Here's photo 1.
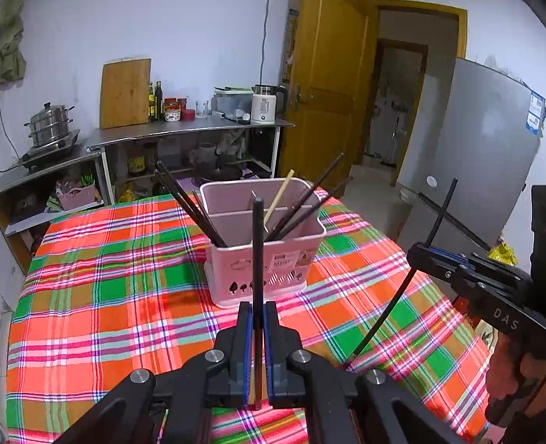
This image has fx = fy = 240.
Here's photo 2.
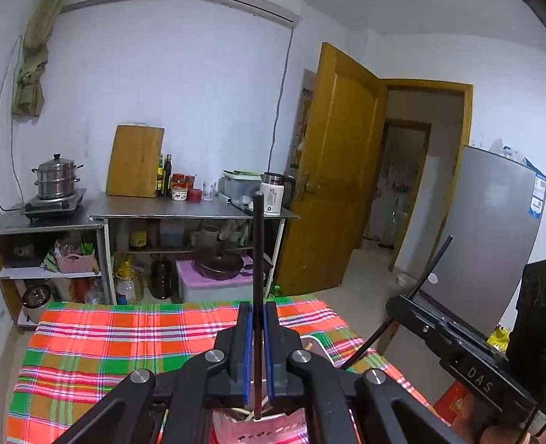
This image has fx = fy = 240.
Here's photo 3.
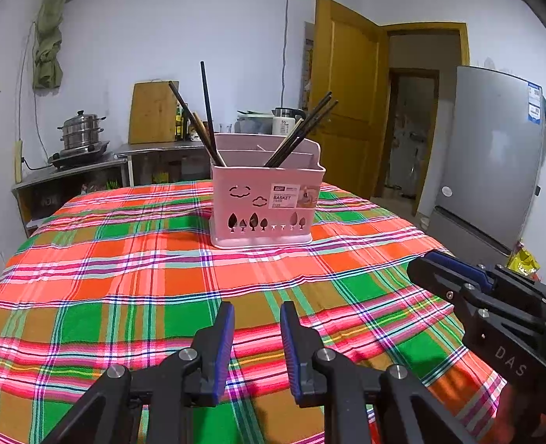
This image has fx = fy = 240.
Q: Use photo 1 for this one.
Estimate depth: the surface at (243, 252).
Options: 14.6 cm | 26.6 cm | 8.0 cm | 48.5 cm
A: 26.6 cm
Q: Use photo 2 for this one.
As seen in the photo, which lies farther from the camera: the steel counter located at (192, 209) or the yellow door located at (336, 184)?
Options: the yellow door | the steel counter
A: the yellow door
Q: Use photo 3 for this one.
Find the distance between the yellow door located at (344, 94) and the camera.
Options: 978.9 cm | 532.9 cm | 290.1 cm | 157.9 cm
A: 157.9 cm
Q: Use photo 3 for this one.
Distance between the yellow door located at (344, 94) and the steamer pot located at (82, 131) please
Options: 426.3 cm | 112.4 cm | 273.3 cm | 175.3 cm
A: 175.3 cm
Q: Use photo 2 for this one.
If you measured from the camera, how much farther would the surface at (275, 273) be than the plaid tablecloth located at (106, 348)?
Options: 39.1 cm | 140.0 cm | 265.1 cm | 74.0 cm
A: 140.0 cm
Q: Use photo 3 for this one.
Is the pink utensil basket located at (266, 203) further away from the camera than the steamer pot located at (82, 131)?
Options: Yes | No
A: No
